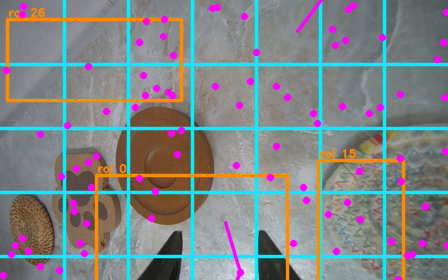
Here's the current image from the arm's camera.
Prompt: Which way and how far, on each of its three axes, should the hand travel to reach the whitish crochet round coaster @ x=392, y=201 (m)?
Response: right 0.124 / up 0.009 / forward 0.020

